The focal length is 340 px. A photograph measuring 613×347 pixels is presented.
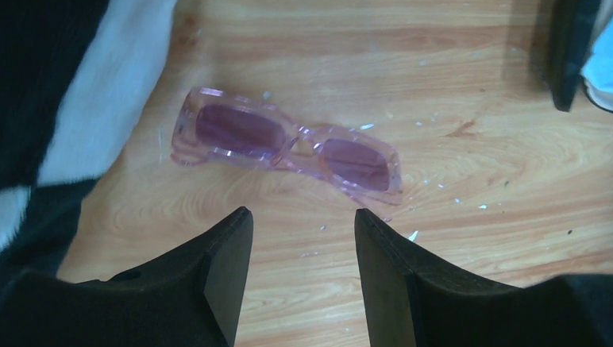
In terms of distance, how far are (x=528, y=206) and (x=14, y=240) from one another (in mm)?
338

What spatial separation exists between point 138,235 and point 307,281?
0.126m

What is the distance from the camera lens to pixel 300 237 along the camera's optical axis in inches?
9.83

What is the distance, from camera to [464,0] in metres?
0.218

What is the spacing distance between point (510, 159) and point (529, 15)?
10.3 cm

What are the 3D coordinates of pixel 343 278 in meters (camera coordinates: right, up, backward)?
(0.029, -0.082, -0.270)

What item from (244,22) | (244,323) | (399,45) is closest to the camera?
(244,22)

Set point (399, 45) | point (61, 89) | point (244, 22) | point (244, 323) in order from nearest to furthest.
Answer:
point (61, 89), point (244, 22), point (399, 45), point (244, 323)

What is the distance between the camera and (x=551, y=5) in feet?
0.760

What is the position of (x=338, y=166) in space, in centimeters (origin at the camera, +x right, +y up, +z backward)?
(1.9, 0.4, -20.8)

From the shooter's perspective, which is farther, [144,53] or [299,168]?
[299,168]

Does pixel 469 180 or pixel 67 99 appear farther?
pixel 469 180

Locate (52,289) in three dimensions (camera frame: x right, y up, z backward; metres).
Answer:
(-0.029, -0.013, -0.038)

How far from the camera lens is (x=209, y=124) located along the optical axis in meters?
0.192

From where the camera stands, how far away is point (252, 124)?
202 mm

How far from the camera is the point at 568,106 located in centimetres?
22.2

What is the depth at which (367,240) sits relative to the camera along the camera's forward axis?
0.121 meters

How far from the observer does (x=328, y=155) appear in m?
0.210

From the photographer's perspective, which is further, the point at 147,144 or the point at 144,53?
the point at 147,144

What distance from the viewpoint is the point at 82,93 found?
4.43 inches

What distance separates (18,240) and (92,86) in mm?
73

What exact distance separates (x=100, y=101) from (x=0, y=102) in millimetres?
32
